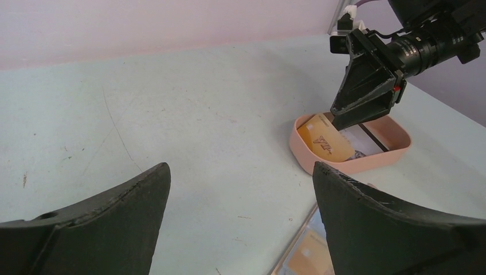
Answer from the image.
I need to line up with the peach oval tray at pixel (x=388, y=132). How far sideways in cm? -> 24.3 centimetres right, approximately.
Teleop check — nudging the hand 9.5 centimetres forward, would it still be short of the peach oval tray? True or false? -> True
